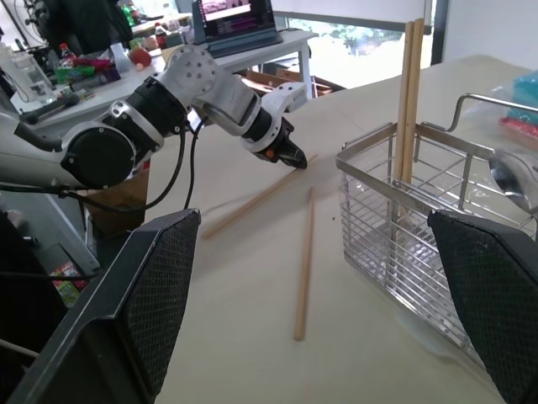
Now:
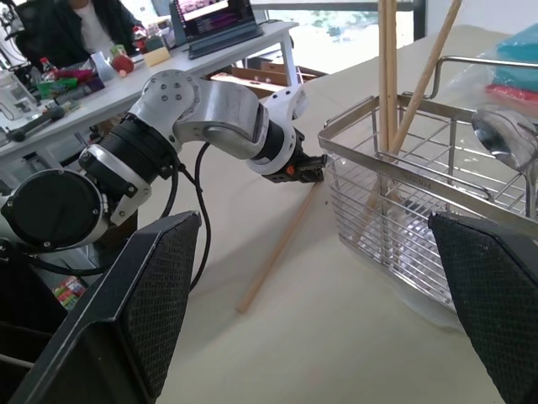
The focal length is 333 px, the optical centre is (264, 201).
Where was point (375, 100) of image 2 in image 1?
[393, 127]
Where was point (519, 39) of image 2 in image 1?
[536, 76]
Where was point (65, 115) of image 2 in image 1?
[79, 103]
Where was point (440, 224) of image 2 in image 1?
on the gripper
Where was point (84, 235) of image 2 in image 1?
moved
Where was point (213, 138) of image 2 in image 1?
moved
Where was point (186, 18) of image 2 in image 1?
[207, 18]
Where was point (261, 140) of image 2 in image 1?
moved
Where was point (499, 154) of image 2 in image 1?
[513, 195]
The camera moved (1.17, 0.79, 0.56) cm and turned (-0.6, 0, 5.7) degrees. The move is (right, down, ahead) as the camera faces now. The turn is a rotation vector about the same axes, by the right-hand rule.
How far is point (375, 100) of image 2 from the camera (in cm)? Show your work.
Same point in image 1: (393, 127)
Lens distortion: small
Corrected for the turn = (393, 127) rotated by (0.6, 0, -5.7) degrees = (385, 111)
Shift in y = 111 − 100 = 11 px
Pixels from centre = 111 − 201 = -90 px
Depth = (focal length × move down − pixels from centre × move ahead) ÷ shift = (333 × 0.79 − (-90) × 0.56) ÷ 11 = (263.07 − (-50.4)) ÷ 11 = 313.47 ÷ 11 = 28.5 cm
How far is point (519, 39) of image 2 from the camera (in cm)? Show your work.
Same point in image 1: (536, 76)
Lens distortion: small
Corrected for the turn = (536, 76) rotated by (0.6, 0, -5.7) degrees = (523, 45)
Shift in y = 45 − 39 = 6 px, too small to triangulate
Estimated depth ≈ 49.2 cm
